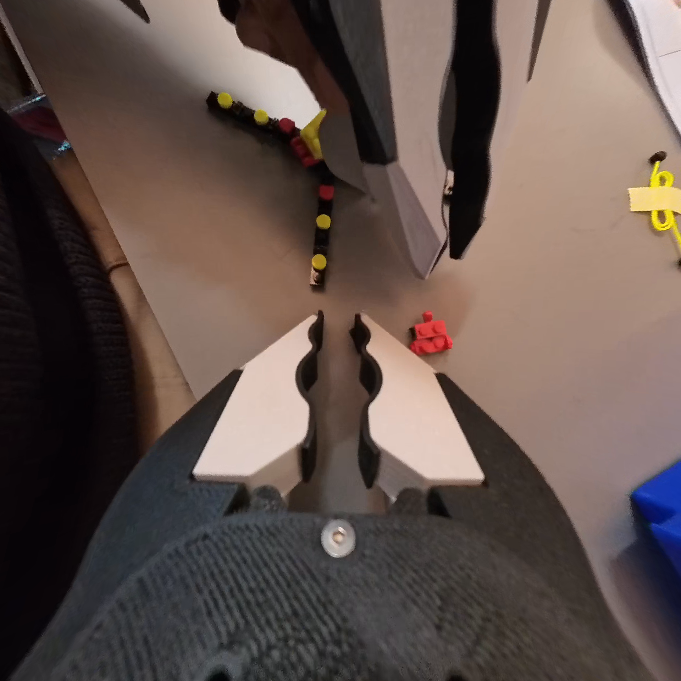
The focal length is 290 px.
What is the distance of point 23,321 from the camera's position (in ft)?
0.38

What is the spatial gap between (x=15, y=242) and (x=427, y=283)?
19.6 centimetres

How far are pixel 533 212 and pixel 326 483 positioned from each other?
198mm

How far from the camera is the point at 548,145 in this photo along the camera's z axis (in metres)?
0.18

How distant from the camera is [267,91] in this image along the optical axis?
0.18 meters

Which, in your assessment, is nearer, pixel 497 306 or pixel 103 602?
pixel 103 602

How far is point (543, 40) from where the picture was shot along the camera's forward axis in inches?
7.45

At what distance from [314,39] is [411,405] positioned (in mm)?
94

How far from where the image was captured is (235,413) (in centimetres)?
7.8

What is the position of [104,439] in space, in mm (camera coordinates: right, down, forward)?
(-130, 54, 157)

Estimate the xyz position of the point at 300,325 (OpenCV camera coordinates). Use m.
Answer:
(-0.017, -0.006, 0.119)

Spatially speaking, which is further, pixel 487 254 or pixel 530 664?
pixel 487 254

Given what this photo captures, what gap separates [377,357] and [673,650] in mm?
221

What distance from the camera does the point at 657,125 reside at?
0.18 meters

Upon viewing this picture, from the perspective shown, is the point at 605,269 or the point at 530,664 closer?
the point at 530,664

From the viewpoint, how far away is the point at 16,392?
0.11 meters

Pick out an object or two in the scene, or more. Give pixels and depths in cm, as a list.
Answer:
- black build (321, 225): 15.8 cm

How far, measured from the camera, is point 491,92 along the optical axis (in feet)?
0.32
